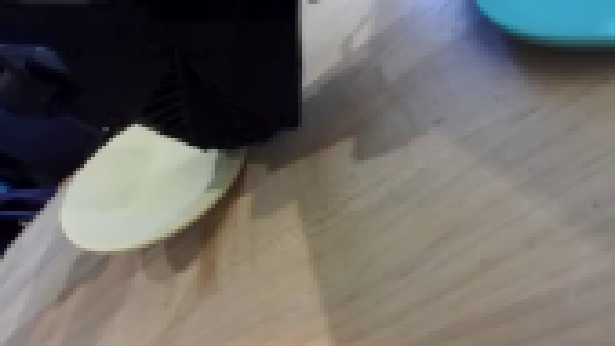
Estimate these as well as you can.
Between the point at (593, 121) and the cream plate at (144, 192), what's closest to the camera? the point at (593, 121)
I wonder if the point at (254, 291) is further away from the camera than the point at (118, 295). no
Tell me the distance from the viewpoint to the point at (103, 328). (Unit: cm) ~21.7 centimeters
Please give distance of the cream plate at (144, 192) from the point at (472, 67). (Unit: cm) ~16.9 centimeters
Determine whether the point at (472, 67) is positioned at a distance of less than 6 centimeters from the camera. no
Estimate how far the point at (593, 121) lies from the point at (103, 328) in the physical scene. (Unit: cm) ~26.1 centimeters
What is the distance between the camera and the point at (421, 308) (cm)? ~9.0 centimeters
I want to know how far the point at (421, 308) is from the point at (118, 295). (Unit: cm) ~20.8 centimeters
